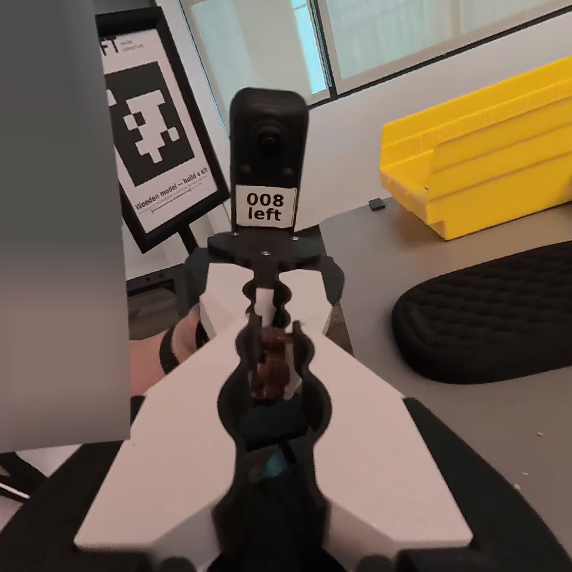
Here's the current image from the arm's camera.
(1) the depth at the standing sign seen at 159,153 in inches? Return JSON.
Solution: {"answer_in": 28.1}
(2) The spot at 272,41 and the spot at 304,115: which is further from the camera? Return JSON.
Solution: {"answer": "spot at 272,41"}
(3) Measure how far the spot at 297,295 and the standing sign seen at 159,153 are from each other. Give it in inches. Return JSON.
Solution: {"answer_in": 23.7}
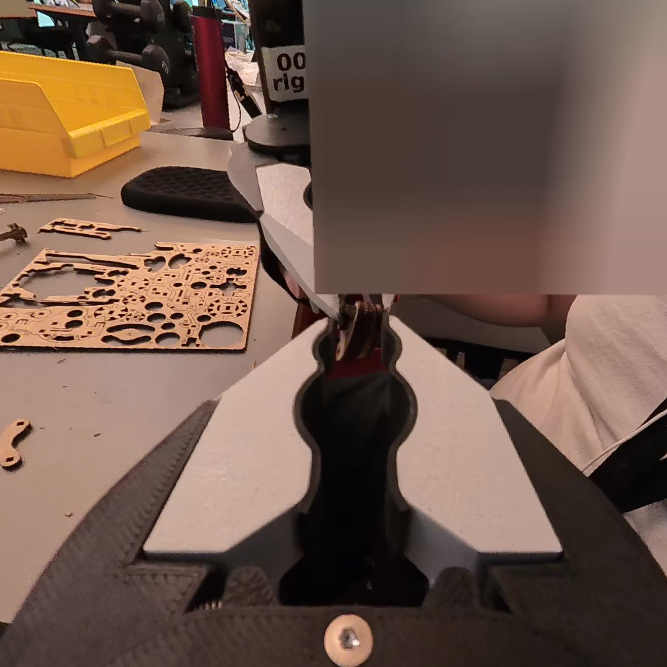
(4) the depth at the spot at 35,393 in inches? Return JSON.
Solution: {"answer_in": 9.8}
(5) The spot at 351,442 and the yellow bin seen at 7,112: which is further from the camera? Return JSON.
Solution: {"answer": "yellow bin seen at 7,112"}
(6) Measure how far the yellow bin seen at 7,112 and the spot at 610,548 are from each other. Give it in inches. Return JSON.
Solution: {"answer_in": 26.0}
